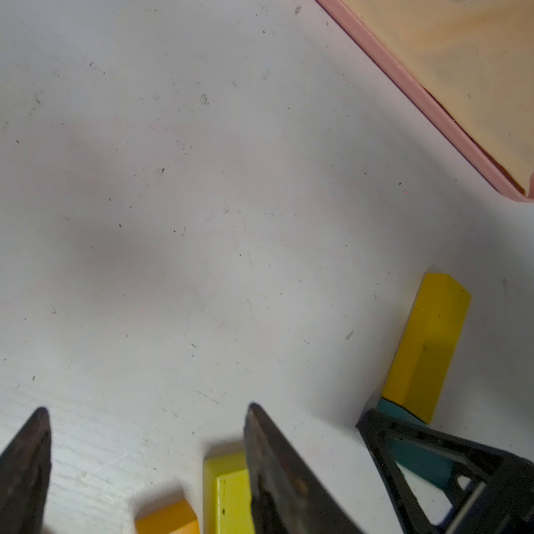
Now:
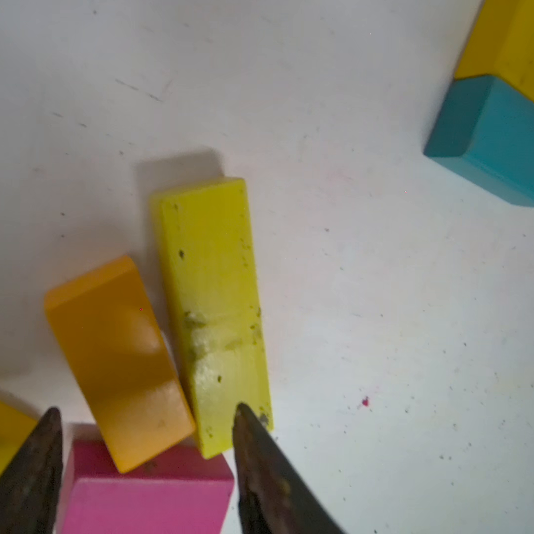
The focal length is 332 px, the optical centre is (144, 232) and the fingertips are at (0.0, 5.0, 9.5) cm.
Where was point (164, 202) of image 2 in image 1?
[219, 478]
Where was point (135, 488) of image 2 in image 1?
out of view
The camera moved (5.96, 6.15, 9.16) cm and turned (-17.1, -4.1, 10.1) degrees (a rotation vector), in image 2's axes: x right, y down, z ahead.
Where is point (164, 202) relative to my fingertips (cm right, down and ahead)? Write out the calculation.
Same point in image 1: (219, 478)
Lens distortion: small, but non-square pixels can throw off triangulation
Depth ≈ 9.7 cm
Right of the camera = (x − centre x) × depth / focal length = (164 − 144) × 9.7 / 332 = 0.6 cm
Down from the camera = (y − centre y) × depth / focal length = (202 − 232) × 9.7 / 332 = -0.9 cm
Offset = (right, down, depth) − fingertips = (0.6, -0.9, 9.7) − (0.0, 5.0, 9.5) = (0.6, -5.9, 0.2) cm
Between the fingers? no
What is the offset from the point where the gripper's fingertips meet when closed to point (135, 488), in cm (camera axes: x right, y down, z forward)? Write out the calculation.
Same point in image 1: out of view, so can't triangulate
Depth ≈ 11.2 cm
Right of the camera ≈ -0.3 cm
Down from the camera ≈ 8.1 cm
Offset = (right, down, depth) − fingertips = (-0.3, 8.1, 11.2) − (0.0, 5.0, 9.5) = (-0.3, 3.1, 1.7) cm
Between the fingers? no
